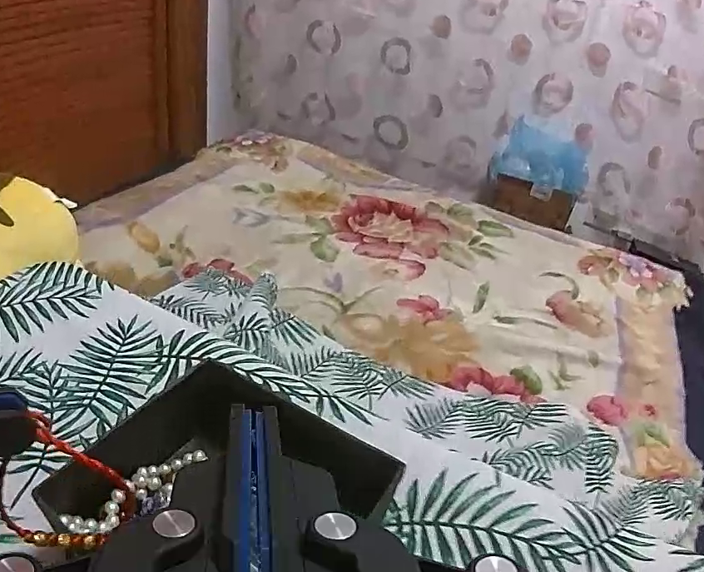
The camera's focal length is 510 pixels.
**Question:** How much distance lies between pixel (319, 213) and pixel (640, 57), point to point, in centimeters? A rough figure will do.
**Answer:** 140 centimeters.

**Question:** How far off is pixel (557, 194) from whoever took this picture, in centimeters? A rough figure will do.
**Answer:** 173 centimeters.

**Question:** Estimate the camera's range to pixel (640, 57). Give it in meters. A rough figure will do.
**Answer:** 1.55 meters.

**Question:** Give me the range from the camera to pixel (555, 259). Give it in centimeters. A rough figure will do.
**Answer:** 117 centimeters.

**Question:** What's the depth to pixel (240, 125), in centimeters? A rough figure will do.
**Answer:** 230 centimeters.

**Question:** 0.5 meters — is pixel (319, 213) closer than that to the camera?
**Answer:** No.

